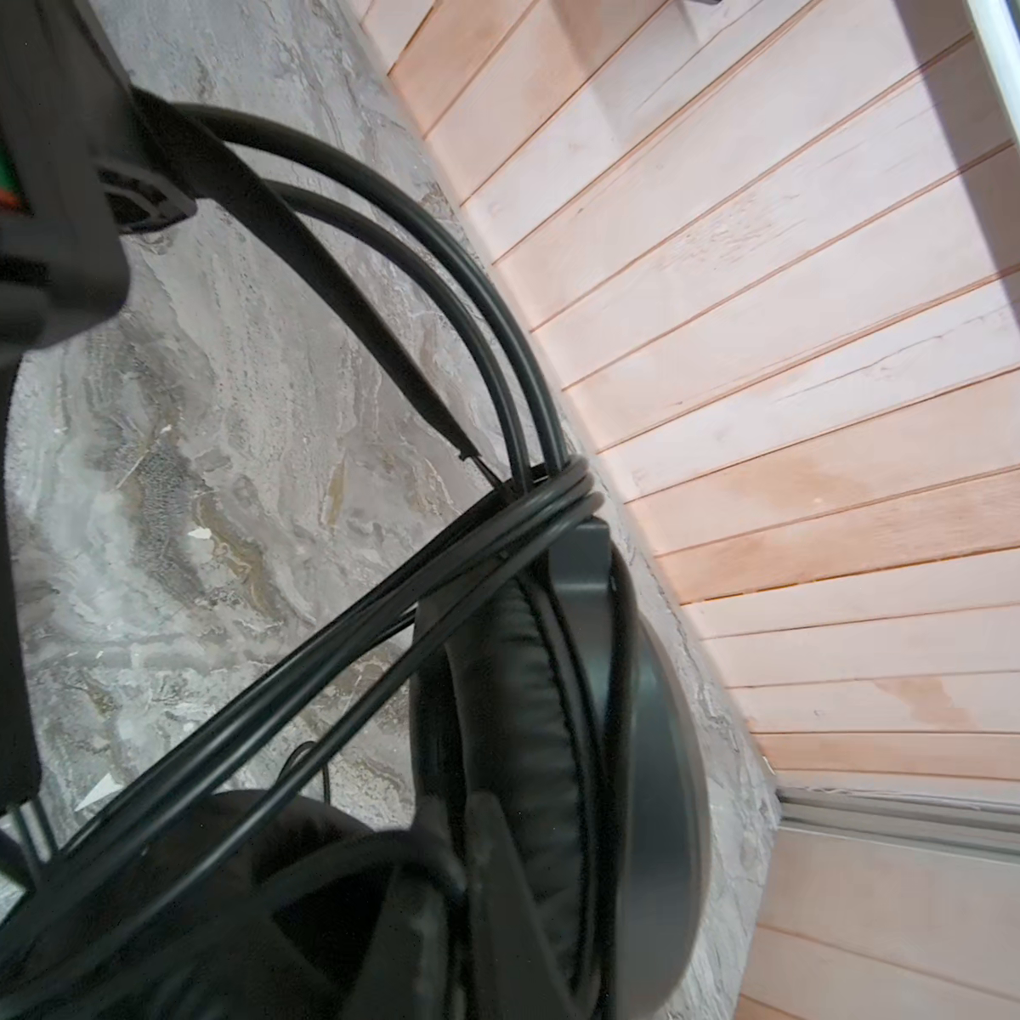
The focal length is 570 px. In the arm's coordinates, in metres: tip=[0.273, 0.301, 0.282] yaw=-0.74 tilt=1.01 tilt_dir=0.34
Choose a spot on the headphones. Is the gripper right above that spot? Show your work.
Headphones: pixel (388, 919)
Where the gripper would land: (132, 769)
Gap right in the picture: about -0.020 m, ignoring height (the point only appears right of the landing spot because of the viewpoint)
Gap up in the picture: about -0.006 m
Picture right, in the arm's axes = (cos(yaw), sin(yaw)) = (cos(-0.74), sin(-0.74)) = (0.738, -0.674)
Picture up, in the arm's axes = (-sin(yaw), cos(yaw)) = (0.674, 0.738)
Move = gap right * picture right + gap up * picture up = -0.020 * (0.738, -0.674) + (-0.006) * (0.674, 0.738) = (-0.019, 0.009) m
Target = tip + move = (0.273, 0.301) + (-0.019, 0.009) = (0.254, 0.310) m
Distance to move = sqrt((-0.019)^2 + 0.009^2) = 0.021 m
Lined up (within 0.02 m)? 0.021 >= 0.02, so no
